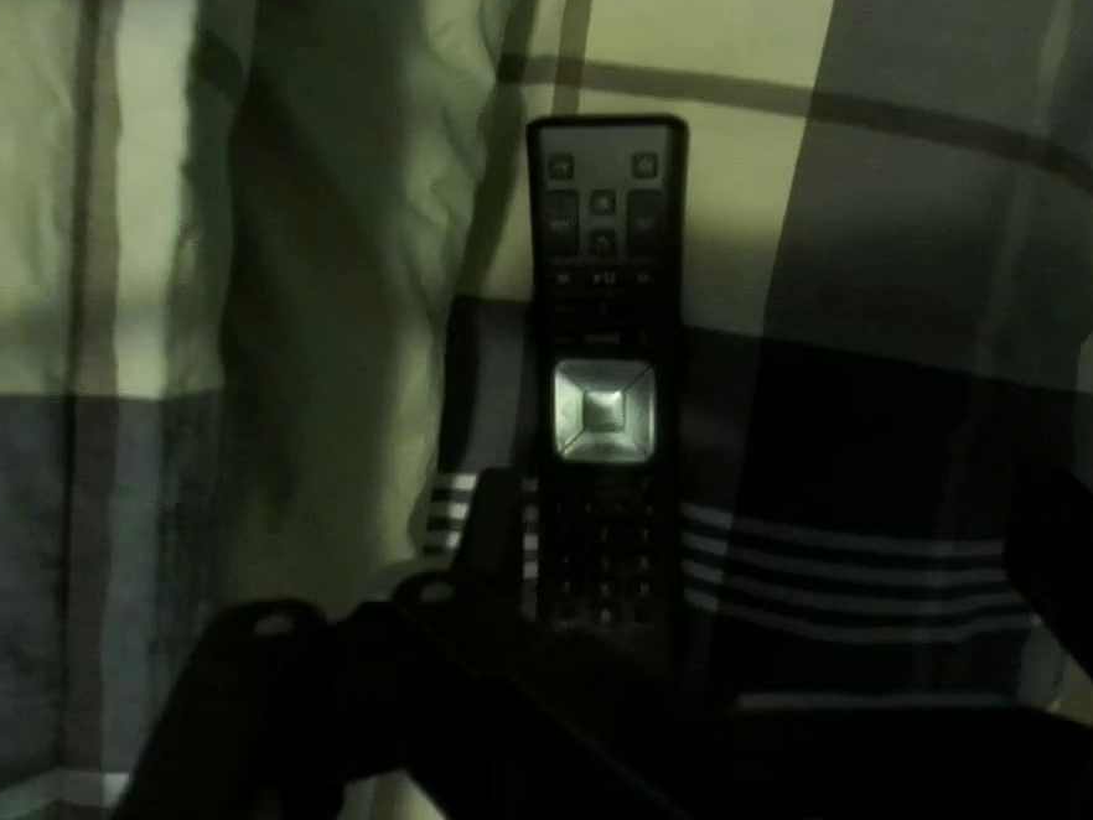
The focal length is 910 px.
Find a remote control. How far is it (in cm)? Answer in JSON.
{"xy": [604, 299], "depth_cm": 29.0}
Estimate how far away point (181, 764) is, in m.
0.086
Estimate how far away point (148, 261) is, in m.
0.133
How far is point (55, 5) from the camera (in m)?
0.125
